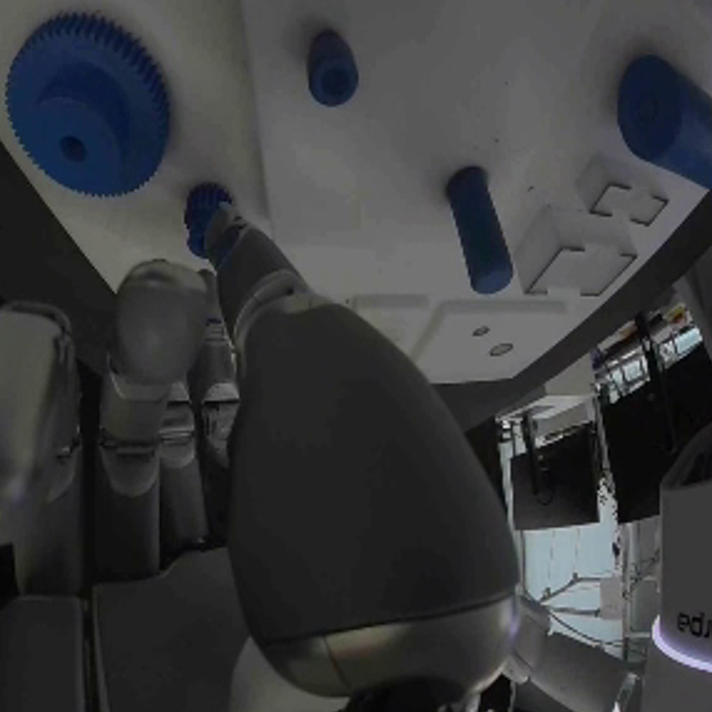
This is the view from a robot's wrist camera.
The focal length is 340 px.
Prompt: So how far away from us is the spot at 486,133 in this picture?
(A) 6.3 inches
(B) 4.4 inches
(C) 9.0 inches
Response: (B)

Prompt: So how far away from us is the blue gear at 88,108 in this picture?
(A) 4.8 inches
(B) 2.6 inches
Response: (B)

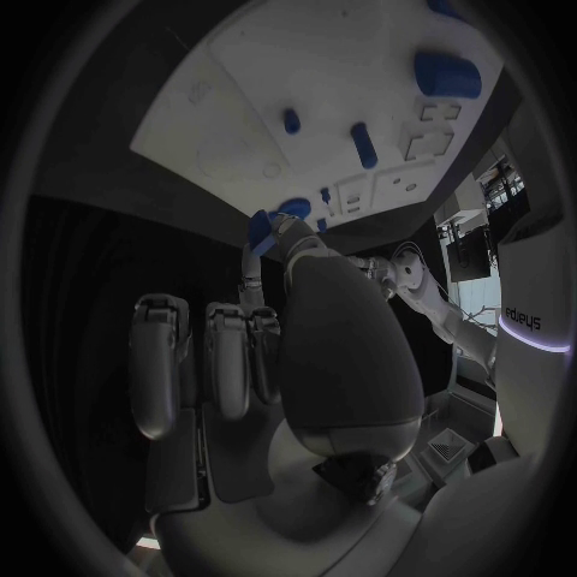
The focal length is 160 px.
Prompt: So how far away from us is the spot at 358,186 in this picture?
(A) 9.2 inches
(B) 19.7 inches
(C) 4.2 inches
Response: (A)

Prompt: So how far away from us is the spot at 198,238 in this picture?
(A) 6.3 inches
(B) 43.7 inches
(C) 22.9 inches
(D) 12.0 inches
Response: (D)

